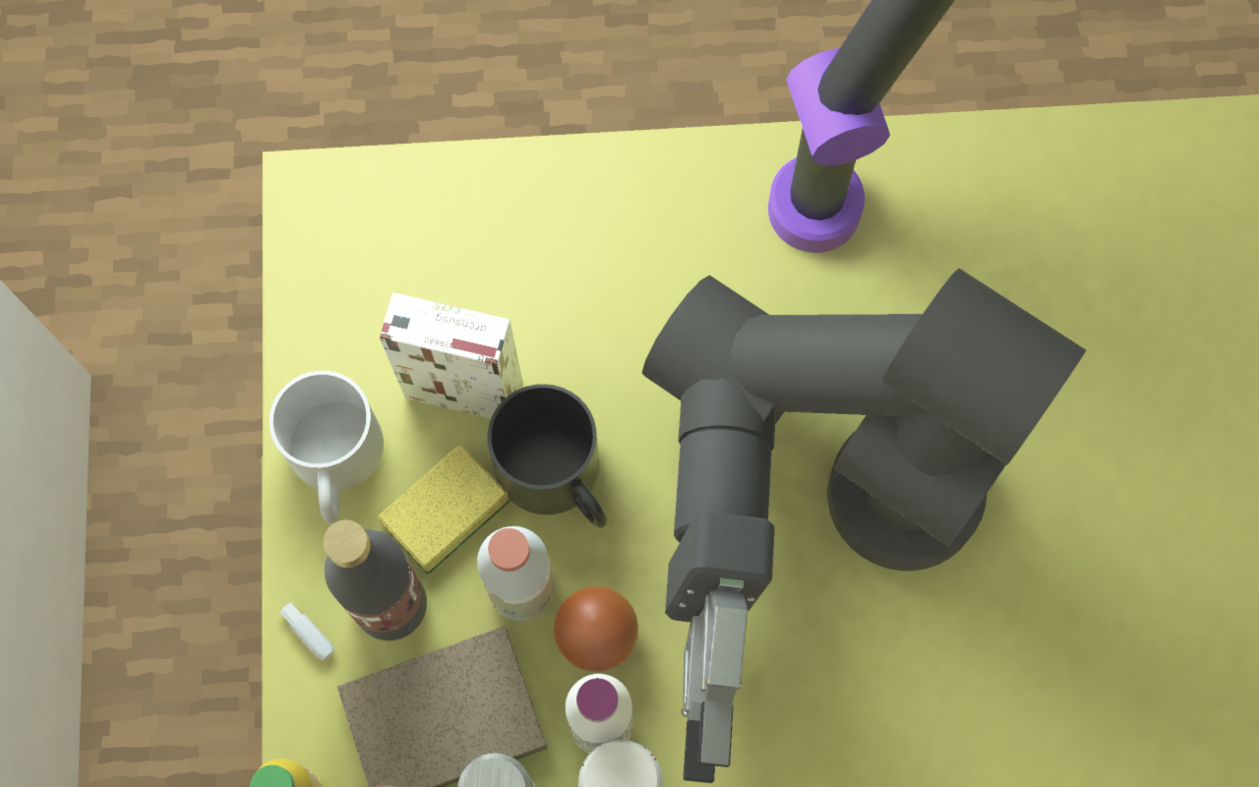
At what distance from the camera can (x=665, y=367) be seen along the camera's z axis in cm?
138.4

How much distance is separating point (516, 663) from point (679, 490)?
0.20m

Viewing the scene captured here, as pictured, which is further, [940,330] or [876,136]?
[876,136]

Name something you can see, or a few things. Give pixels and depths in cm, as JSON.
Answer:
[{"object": "mug", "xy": [547, 452], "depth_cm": 148.5}]

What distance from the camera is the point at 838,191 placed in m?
1.46

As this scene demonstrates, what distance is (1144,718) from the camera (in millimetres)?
1421

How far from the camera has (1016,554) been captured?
1461mm

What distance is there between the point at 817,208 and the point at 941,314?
298 mm

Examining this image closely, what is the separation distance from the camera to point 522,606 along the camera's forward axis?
138.9cm

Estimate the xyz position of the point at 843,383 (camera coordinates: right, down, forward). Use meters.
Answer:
(0.154, -0.007, 1.293)

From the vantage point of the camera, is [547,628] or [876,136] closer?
[876,136]

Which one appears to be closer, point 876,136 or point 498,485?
point 876,136

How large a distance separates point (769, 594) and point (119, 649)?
0.93 m

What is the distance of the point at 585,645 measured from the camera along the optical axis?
1.38m

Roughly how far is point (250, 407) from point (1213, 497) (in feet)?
3.76

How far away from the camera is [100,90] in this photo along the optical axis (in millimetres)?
2263

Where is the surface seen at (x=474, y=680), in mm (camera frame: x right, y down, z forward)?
(-122, 226, 1411)

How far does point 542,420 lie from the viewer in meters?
1.49
